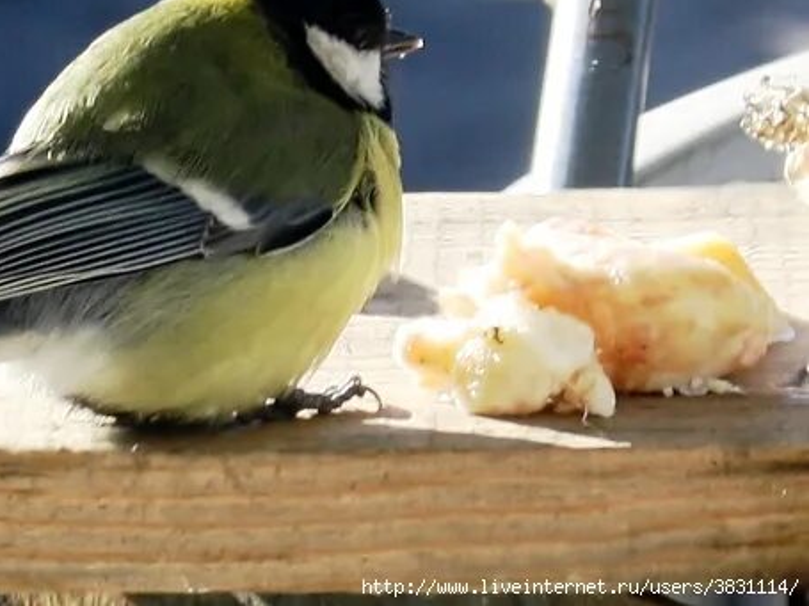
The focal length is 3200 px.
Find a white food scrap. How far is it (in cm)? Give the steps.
Location: (591, 320)
Edge pixels: (399, 342), (772, 303)
Size in pixels = sqrt((772 - 399)^2 + (342 - 303)^2) = 375 px
True size: about 5.6 cm
Depth = focal length * true size / size in pixels = 3200 * 5.6 / 375 = 47.8 cm
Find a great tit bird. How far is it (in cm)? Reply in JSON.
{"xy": [134, 223], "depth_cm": 49.6}
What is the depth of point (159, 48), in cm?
52.0
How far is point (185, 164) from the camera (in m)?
0.51
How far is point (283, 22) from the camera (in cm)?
53.4
